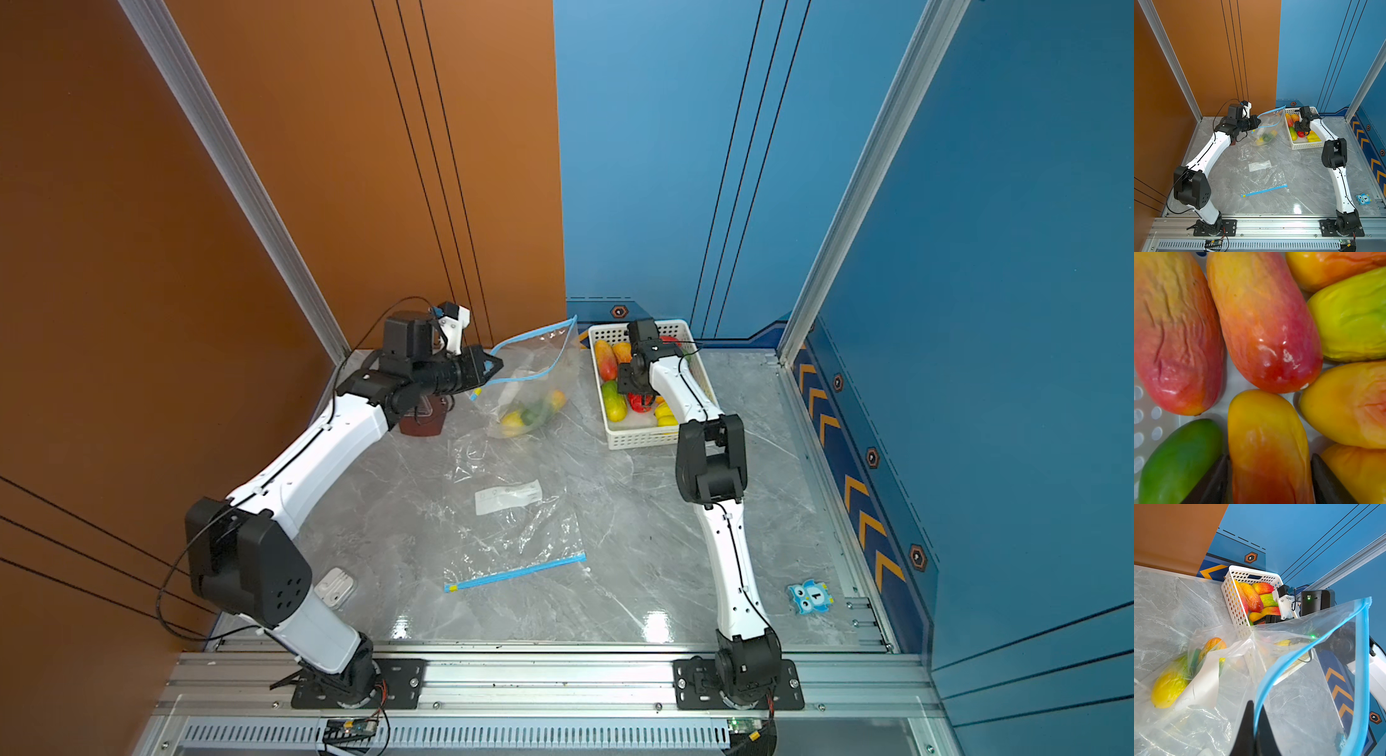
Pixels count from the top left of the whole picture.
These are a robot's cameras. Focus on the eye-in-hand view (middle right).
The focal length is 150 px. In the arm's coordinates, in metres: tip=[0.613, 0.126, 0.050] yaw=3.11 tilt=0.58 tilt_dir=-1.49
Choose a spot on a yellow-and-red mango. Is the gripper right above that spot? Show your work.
Yellow-and-red mango: at (1266, 432)
Going straight down, the gripper lands at: (1270, 462)
Gap right in the image ≈ -0.002 m
Gap up in the image ≈ 0.022 m
Image right, in the arm's axes = (cos(yaw), sin(yaw)) = (cos(3.11), sin(3.11)) = (-1.000, 0.032)
Image up, in the arm's axes = (-sin(yaw), cos(yaw)) = (-0.032, -1.000)
Move = gap right * image right + gap up * image up = -0.002 * (-1.000, 0.032) + 0.022 * (-0.032, -1.000) = (0.001, -0.022) m
Goal = tip + move = (0.613, 0.126) + (0.001, -0.022) = (0.614, 0.104) m
Distance to move = sqrt(0.001^2 + (-0.022)^2) = 0.022 m
Lined up (within 0.02 m)? 0.022 >= 0.02, so no
